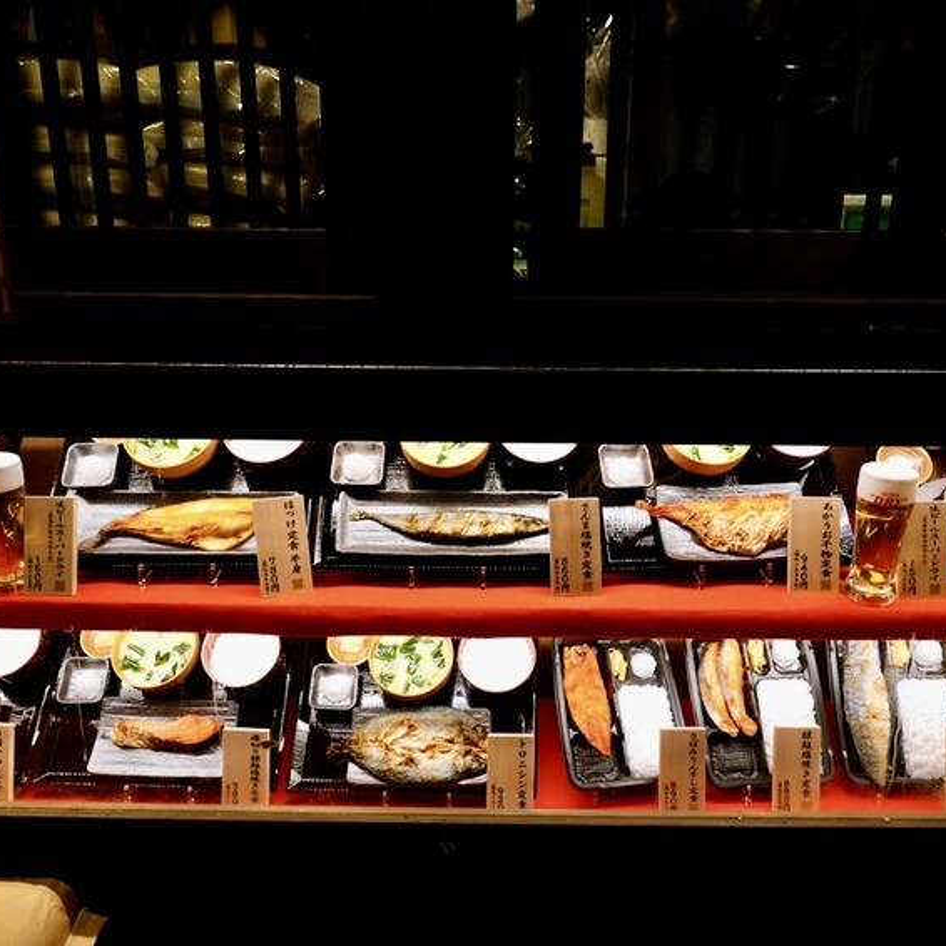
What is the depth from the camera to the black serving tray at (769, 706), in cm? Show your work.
Edge pixels: (753, 638), (753, 790)
Actual size across the view: about 21.7 cm
Size in pixels = 790 - 638 = 152 px
Focal length: about 950 px
Distance = focal length * actual size / size in pixels = 950 * 21.7 / 152 = 135.6 cm
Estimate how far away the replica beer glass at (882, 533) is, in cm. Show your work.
Edge pixels: (892, 461), (866, 604)
Actual size across the view: about 17.7 cm
Size in pixels = sqrt((892 - 866)^2 + (604 - 461)^2) = 145 px
Distance = focal length * actual size / size in pixels = 950 * 17.7 / 145 = 116.0 cm
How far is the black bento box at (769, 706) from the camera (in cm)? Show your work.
Edge pixels: (753, 639), (753, 791)
Actual size across the view: about 21.8 cm
Size in pixels = 791 - 639 = 152 px
Distance = focal length * actual size / size in pixels = 950 * 21.8 / 152 = 136.2 cm
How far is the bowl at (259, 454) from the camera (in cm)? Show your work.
Edge pixels: (223, 445), (304, 445)
Actual size across the view: about 11.2 cm
Size in pixels = 304 - 223 = 81 px
Distance = focal length * actual size / size in pixels = 950 * 11.2 / 81 = 131.4 cm
